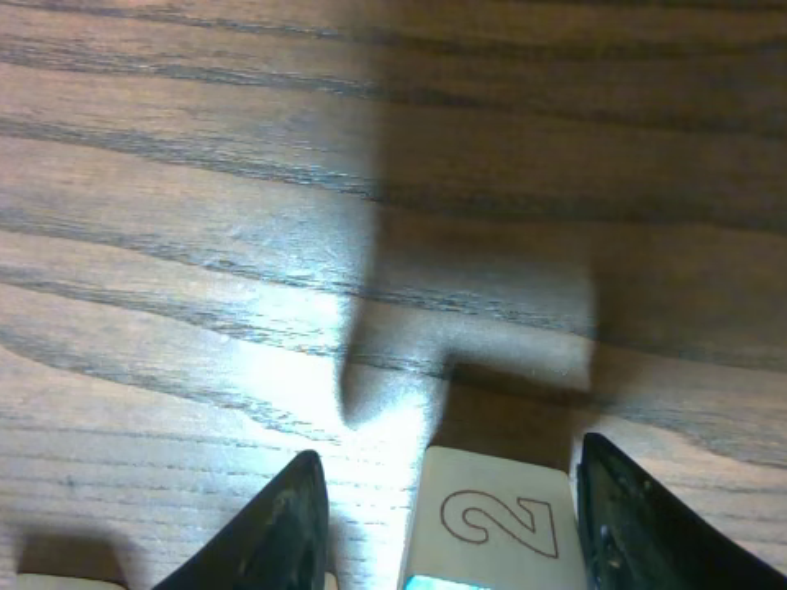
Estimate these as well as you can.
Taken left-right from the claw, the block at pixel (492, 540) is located 0.9 cm to the right.
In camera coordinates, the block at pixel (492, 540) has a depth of 8.8 cm.
